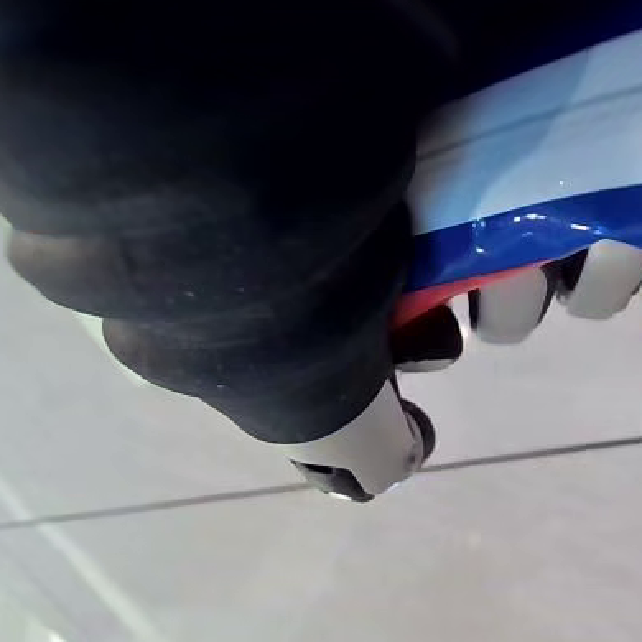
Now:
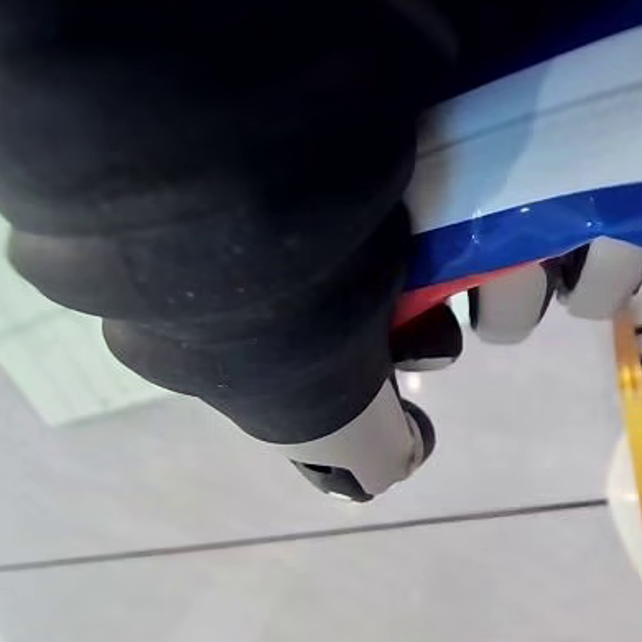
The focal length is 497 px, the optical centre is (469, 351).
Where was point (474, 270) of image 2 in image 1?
on the gripper
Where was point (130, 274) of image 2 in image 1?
on the gripper
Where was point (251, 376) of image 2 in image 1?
on the gripper
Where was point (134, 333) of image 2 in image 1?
on the gripper
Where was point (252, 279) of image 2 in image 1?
on the gripper
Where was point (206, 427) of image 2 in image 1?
hidden
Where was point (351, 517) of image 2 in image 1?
hidden
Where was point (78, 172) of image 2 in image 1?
on the gripper
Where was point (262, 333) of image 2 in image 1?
on the gripper
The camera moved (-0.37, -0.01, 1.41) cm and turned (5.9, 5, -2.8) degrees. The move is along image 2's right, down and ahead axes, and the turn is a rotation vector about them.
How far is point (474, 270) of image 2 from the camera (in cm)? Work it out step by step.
Match in image 1: it moves with the camera, so can't triangulate
Depth by eye ≈ 7.1 cm
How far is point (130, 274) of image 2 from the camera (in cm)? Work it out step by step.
Match in image 1: it moves with the camera, so can't triangulate
Depth by eye ≈ 5.1 cm
